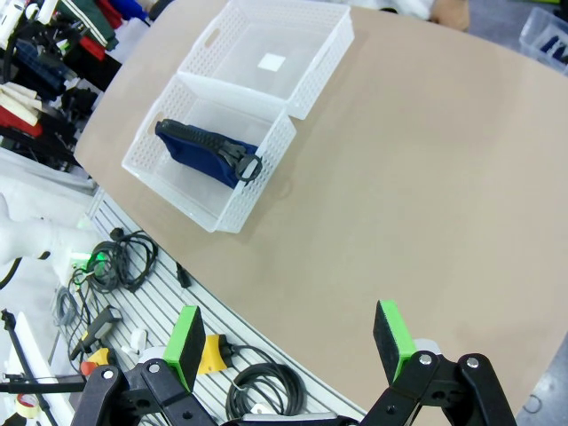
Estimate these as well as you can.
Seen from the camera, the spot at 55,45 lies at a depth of 48.2 cm.
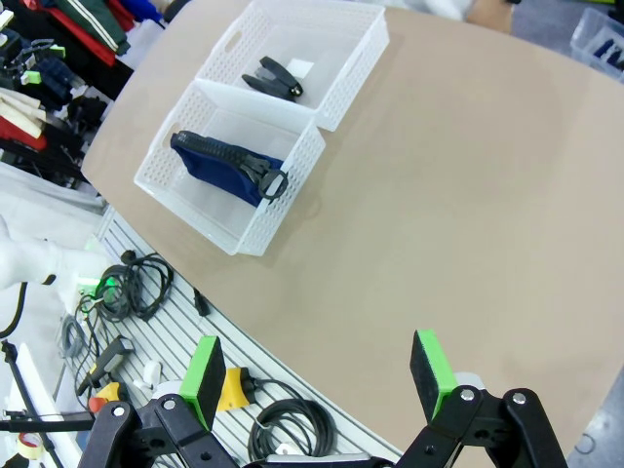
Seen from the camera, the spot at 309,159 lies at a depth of 48.9 cm.
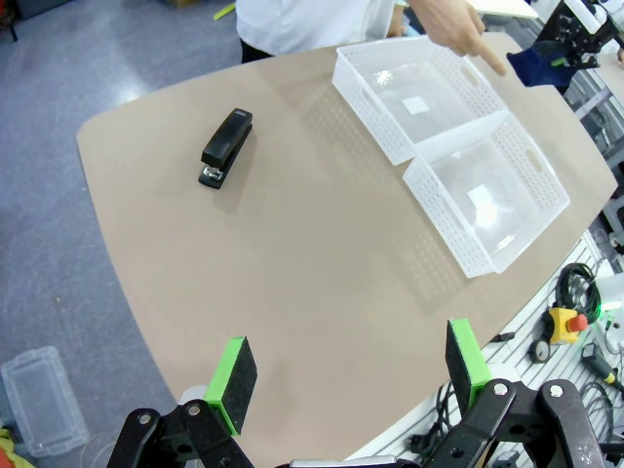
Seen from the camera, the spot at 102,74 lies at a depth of 152.5 cm.
